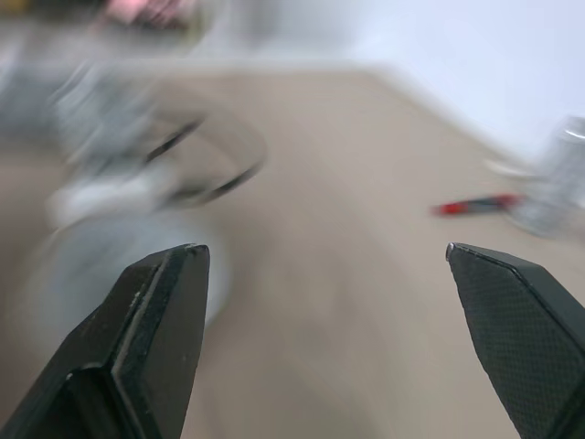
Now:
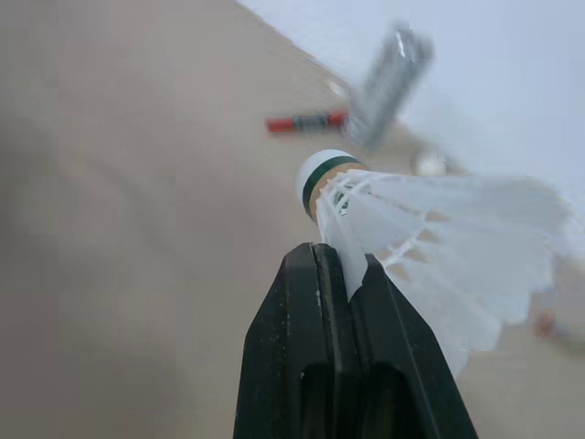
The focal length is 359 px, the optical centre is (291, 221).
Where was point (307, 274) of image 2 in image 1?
on the gripper
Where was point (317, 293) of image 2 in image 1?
on the gripper
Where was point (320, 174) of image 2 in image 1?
moved
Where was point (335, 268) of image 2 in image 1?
on the gripper
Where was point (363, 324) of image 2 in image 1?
on the gripper
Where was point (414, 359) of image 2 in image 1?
on the gripper
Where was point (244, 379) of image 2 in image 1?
on the gripper
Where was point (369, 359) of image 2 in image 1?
on the gripper
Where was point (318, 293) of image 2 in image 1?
on the gripper
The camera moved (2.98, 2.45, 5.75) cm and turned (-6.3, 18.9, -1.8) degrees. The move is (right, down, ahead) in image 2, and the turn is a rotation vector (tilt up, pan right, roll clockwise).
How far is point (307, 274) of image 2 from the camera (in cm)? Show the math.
Match in image 1: it moves with the camera, so can't triangulate
Depth ≈ 7.1 cm
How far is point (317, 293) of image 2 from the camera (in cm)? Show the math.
Match in image 1: it moves with the camera, so can't triangulate
Depth ≈ 6.7 cm
